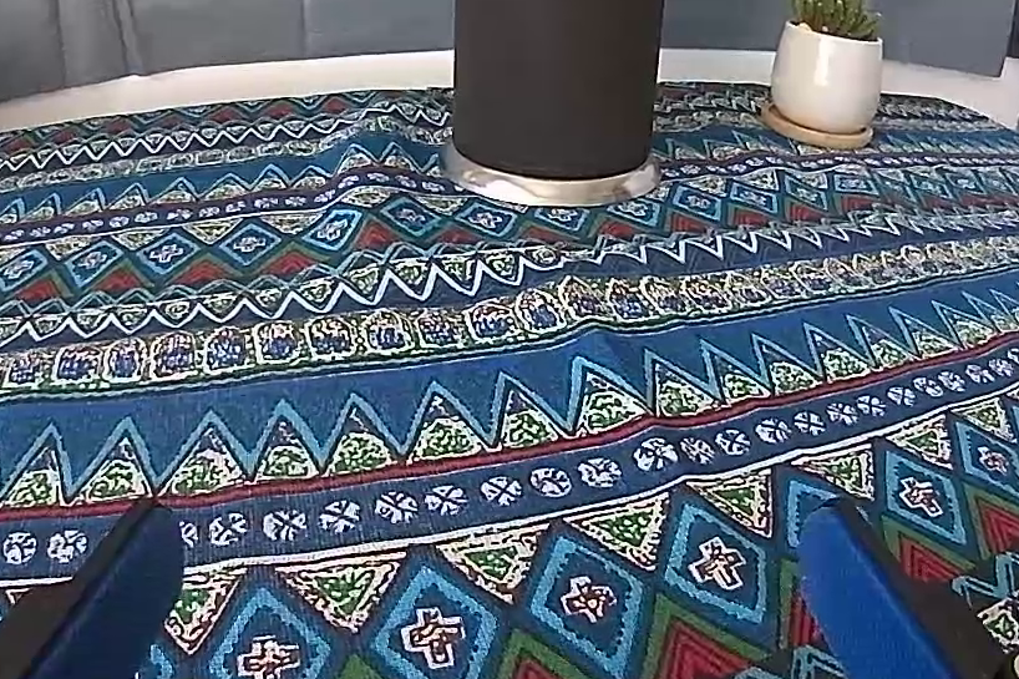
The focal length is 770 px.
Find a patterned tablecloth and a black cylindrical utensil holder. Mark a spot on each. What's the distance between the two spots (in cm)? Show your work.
Patterned tablecloth: at (364, 378), depth ≈ 24.3 cm
Black cylindrical utensil holder: at (559, 28), depth ≈ 33.5 cm
Offset in the image plane ≈ 16.5 cm
Depth offset = 33.5 - 24.3 = 9.2 cm
Total distance = √(offset in the image plane² + depth offset²) = √(16.5² + 9.2²) = 18.9 cm
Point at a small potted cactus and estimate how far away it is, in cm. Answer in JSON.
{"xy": [830, 64], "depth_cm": 45.6}
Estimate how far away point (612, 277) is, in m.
0.30
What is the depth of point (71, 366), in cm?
23.7
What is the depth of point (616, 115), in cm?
36.3
